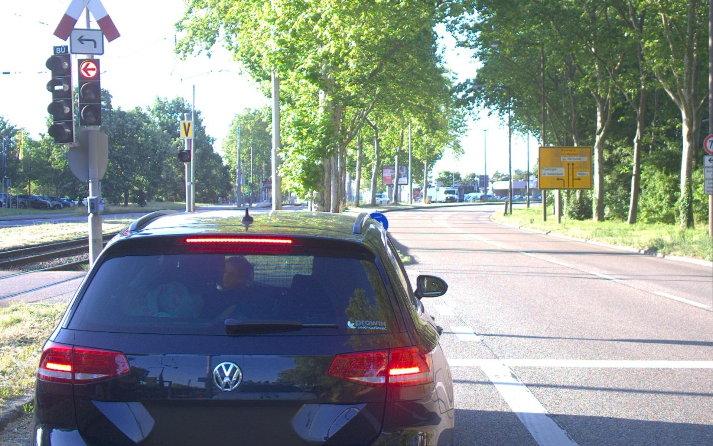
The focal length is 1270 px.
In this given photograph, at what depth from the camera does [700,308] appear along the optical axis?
734 inches

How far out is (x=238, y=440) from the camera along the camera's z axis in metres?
4.77

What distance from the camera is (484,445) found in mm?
7987

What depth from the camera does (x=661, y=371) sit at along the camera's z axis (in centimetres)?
1147

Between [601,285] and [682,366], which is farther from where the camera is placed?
[601,285]

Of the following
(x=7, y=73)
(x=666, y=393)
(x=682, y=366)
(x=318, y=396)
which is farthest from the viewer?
(x=7, y=73)

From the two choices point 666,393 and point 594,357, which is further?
point 594,357

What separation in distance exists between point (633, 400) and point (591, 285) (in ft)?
44.5

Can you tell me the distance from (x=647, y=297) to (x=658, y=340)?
6406 mm

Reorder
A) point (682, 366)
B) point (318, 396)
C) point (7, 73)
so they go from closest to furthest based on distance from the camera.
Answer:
point (318, 396) → point (682, 366) → point (7, 73)

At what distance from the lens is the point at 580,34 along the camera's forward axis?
64.4 m

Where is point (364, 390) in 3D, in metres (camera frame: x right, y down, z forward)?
(0.04, 0.64, 4.79)

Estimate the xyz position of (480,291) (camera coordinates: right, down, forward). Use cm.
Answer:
(209, 120, 2106)

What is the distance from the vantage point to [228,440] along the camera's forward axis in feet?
15.6

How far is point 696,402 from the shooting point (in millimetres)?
9725

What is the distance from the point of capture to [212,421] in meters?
4.74

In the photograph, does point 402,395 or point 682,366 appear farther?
point 682,366

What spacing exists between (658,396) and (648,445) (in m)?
2.20

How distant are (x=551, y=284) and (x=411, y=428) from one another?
18.5 meters

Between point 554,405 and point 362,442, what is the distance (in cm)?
499

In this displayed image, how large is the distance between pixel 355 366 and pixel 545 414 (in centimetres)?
459

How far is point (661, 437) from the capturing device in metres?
8.37

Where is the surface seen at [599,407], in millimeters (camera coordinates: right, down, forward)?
(1818, 1394, 9430)
